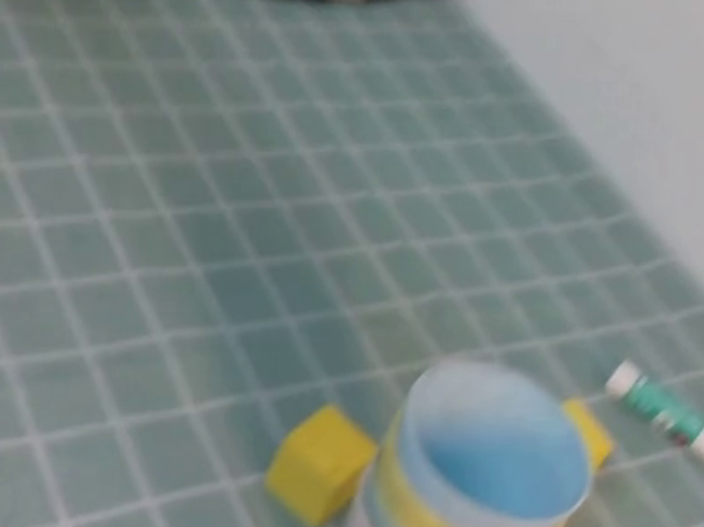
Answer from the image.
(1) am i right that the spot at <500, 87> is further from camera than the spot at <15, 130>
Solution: Yep.
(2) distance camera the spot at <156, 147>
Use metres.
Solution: About 0.662m.
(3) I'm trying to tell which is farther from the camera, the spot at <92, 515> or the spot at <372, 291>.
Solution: The spot at <372, 291>.
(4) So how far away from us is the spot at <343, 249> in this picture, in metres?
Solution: About 0.654m.
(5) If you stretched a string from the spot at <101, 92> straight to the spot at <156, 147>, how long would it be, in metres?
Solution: About 0.054m.
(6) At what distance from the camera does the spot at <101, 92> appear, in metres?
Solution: About 0.682m.
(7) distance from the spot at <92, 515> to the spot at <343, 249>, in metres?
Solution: About 0.245m.
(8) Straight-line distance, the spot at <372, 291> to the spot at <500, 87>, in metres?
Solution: About 0.287m.
